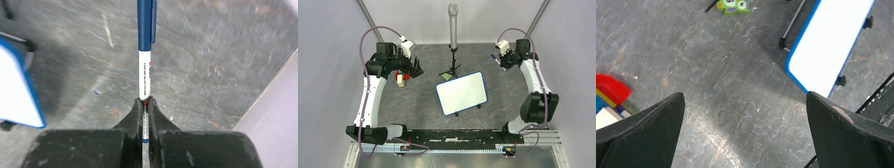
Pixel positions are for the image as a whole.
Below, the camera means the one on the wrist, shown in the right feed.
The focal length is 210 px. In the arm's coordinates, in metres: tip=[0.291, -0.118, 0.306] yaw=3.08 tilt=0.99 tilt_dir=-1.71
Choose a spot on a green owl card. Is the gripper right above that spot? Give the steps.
Green owl card: pixel (733, 1)
Spot straight below the gripper: (729, 94)
Gap right in the image ≈ 0.007 m
Gap up in the image ≈ 0.192 m
Image right, in the arm's axes = (cos(yaw), sin(yaw)) = (cos(3.08), sin(3.08)) = (-0.998, 0.062)
Image up, in the arm's axes = (-sin(yaw), cos(yaw)) = (-0.062, -0.998)
Move = gap right × image right + gap up × image up = 0.007 × (-0.998, 0.062) + 0.192 × (-0.062, -0.998) = (-0.019, -0.191) m
Goal = tip + move = (0.291, -0.118) + (-0.019, -0.191) = (0.272, -0.309) m
Length of the move = √((-0.019)² + (-0.191)²) = 0.192 m
Lined up (within 0.02 m)? 0.192 ≥ 0.02, so no
